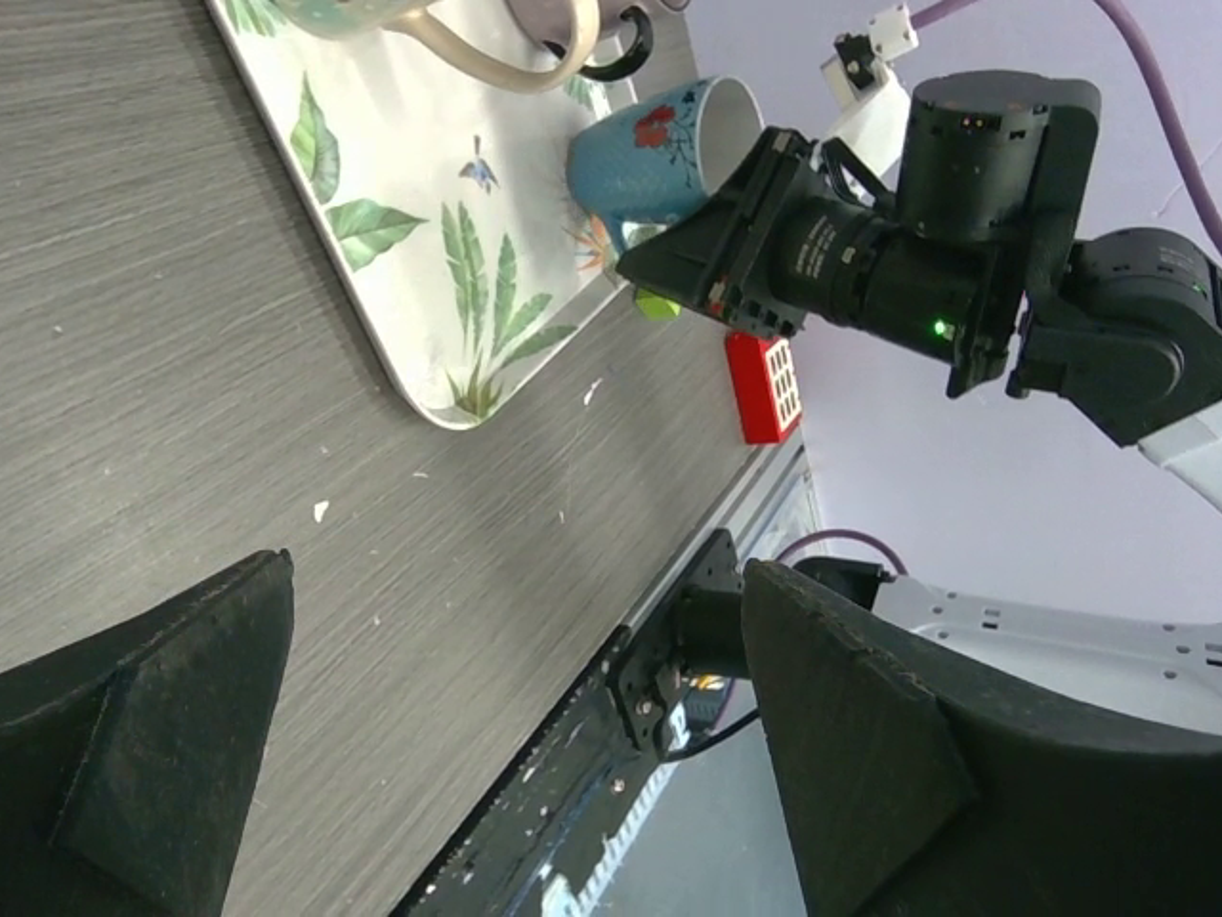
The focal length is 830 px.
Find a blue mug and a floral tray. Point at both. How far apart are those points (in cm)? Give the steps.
Blue mug: pixel (655, 157), depth ≈ 46.4 cm
Floral tray: pixel (424, 153), depth ≈ 42.3 cm
Offset in the image plane ≈ 12.6 cm
Depth offset = 46.4 - 42.3 = 4.1 cm
Total distance = √(offset in the image plane² + depth offset²) = √(12.6² + 4.1²) = 13.3 cm
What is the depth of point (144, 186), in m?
0.312
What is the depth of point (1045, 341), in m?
0.334
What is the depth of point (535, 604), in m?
0.493
